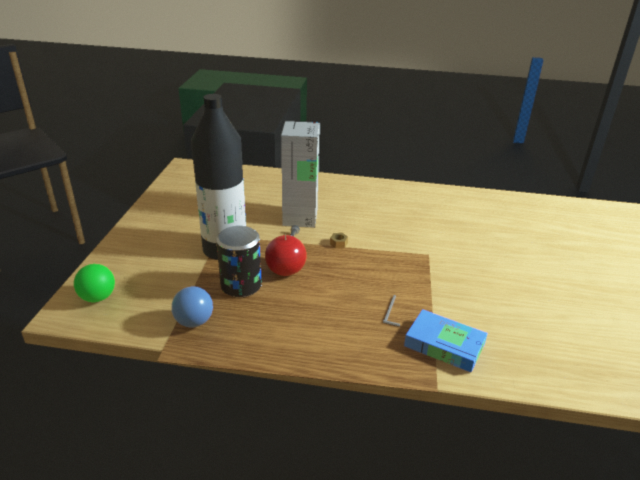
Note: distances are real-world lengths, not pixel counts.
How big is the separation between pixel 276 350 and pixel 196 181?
345 millimetres

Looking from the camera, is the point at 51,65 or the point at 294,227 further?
the point at 51,65

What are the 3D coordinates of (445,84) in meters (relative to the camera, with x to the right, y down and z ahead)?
(1.071, -1.327, 4.861)

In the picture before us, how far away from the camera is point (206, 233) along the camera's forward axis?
1079 millimetres

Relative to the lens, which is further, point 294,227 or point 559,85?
point 559,85

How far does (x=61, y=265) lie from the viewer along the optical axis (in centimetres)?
259.7

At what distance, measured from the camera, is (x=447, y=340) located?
2.944 ft

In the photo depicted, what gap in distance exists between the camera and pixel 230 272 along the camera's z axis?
3.207ft

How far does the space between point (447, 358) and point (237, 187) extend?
471 mm

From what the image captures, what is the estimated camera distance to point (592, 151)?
10.391ft

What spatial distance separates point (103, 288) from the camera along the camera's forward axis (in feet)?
3.16

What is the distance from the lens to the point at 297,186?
1.16 meters

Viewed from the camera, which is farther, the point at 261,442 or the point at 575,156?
the point at 575,156

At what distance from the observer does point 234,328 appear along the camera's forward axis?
945mm

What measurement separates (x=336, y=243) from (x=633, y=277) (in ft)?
1.88

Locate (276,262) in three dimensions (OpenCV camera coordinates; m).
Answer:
(-0.078, 0.041, 1.028)

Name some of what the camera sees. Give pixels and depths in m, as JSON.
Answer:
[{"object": "ball", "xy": [94, 283], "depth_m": 0.953}, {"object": "bottle", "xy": [217, 174], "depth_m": 1.001}]

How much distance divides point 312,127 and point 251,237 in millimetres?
289
